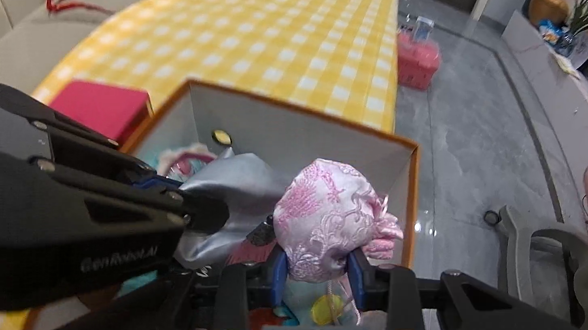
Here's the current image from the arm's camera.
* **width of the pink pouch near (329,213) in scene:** 5.6 cm
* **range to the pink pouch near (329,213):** 13.5 cm
